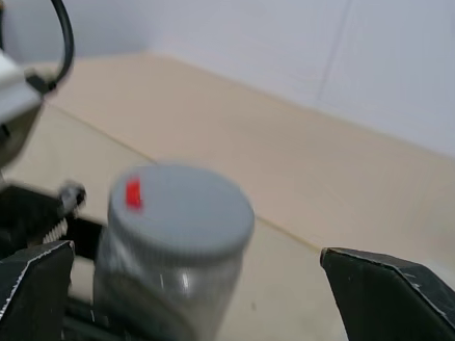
To fit around the grey lid, the fingers should spread 2.0 inches.
Along the camera's viewing axis, the grey lid is 5.5 inches out.
